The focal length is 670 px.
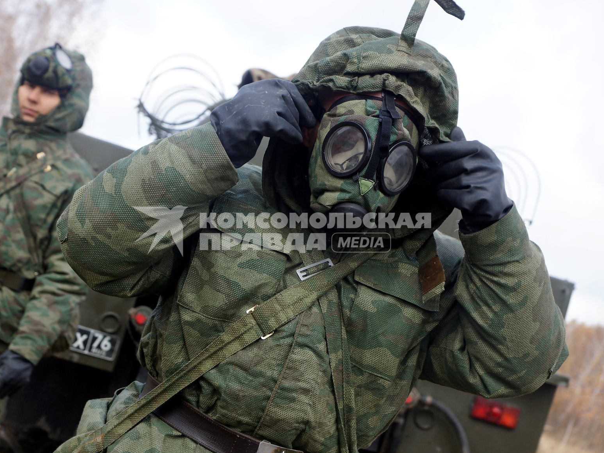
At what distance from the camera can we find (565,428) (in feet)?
79.6

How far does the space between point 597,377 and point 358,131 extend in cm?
2649

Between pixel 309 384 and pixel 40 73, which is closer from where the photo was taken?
pixel 309 384

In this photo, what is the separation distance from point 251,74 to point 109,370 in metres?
1.82

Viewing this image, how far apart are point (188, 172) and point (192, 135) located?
0.11m

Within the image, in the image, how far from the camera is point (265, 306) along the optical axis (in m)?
1.67

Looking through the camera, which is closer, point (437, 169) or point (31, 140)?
point (437, 169)

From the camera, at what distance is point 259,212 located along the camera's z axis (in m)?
1.80

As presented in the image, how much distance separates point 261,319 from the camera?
165cm

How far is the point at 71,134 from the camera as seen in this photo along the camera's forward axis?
4036mm

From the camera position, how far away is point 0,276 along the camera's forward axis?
123 inches

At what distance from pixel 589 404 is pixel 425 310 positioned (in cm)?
2534

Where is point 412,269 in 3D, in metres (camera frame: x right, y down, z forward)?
(0.31, 0.12, 1.86)

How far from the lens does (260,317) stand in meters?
1.66

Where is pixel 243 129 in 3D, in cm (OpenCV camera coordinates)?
(-14, -24, 162)

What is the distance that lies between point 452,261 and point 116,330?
2179 millimetres

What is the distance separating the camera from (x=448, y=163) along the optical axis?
1.72 m

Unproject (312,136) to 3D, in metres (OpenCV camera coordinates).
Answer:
(0.03, -0.25, 1.85)

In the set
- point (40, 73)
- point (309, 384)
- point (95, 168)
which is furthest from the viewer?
point (95, 168)

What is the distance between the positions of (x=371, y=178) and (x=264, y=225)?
32 centimetres

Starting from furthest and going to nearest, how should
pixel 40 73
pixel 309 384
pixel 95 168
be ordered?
pixel 95 168
pixel 40 73
pixel 309 384

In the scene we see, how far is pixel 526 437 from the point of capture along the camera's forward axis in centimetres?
348

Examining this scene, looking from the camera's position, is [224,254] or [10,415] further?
[10,415]
